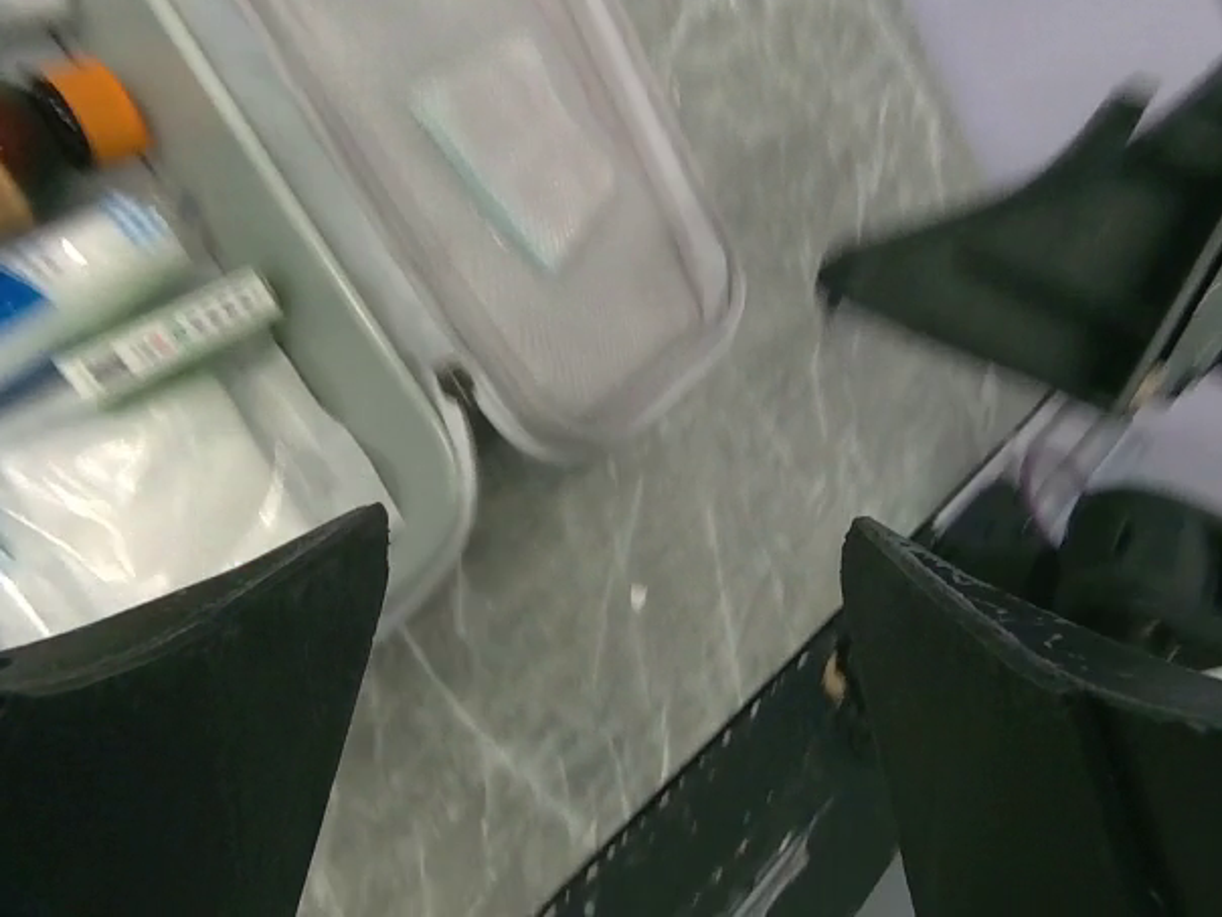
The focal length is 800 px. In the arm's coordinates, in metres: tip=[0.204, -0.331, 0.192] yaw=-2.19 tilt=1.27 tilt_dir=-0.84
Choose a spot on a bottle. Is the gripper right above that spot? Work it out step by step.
Bottle: at (73, 118)
Where the gripper would land: (346, 604)
Gap right in the picture ~ -0.107 m
Gap up in the picture ~ 0.125 m
Picture right, in the arm's axes = (cos(yaw), sin(yaw)) = (cos(-2.19), sin(-2.19)) = (-0.580, -0.814)
Picture up, in the arm's axes = (-sin(yaw), cos(yaw)) = (0.814, -0.580)
Move = gap right * picture right + gap up * picture up = -0.107 * (-0.580, -0.814) + 0.125 * (0.814, -0.580) = (0.164, 0.015) m
Goal = tip + move = (0.204, -0.331) + (0.164, 0.015) = (0.368, -0.316) m
Length of the move = sqrt(0.164**2 + 0.015**2) = 0.165 m
Lined up (within 0.02 m)? 0.165 >= 0.02, so no
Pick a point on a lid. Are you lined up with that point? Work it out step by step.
Lid: at (114, 128)
Where the gripper would land: (346, 604)
Gap right in the picture ~ -0.098 m
Gap up in the picture ~ 0.127 m
Picture right, in the arm's axes = (cos(yaw), sin(yaw)) = (cos(-2.19), sin(-2.19)) = (-0.580, -0.814)
Picture up, in the arm's axes = (-sin(yaw), cos(yaw)) = (0.814, -0.580)
Move = gap right * picture right + gap up * picture up = -0.098 * (-0.580, -0.814) + 0.127 * (0.814, -0.580) = (0.160, 0.006) m
Goal = tip + move = (0.204, -0.331) + (0.160, 0.006) = (0.364, -0.325) m
Length of the move = sqrt(0.160**2 + 0.006**2) = 0.160 m
Lined up (within 0.02 m)? 0.160 >= 0.02, so no
